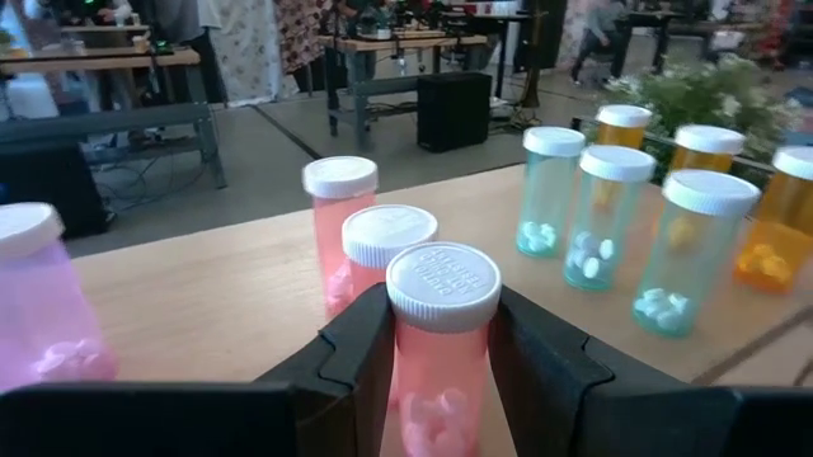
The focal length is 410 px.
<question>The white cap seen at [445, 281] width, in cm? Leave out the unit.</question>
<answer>2.6</answer>
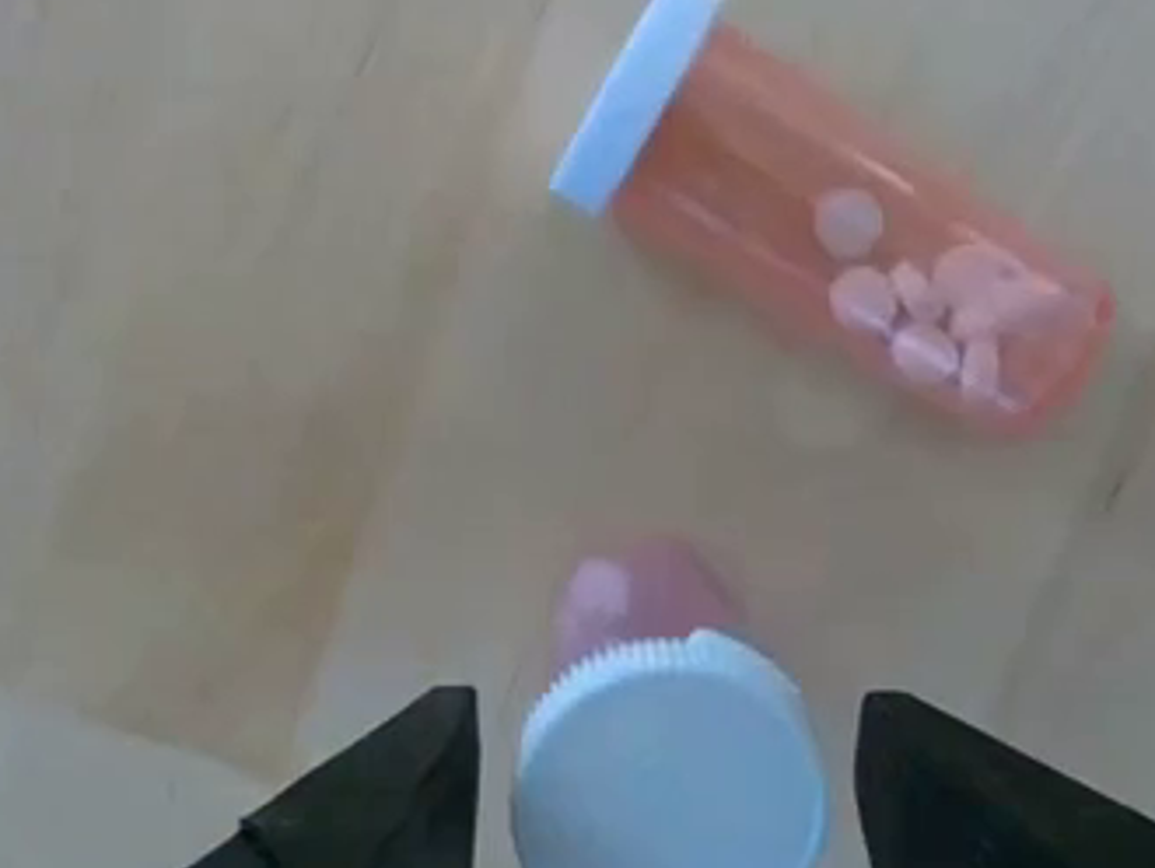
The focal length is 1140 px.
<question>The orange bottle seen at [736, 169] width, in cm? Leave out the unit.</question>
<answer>2.8</answer>
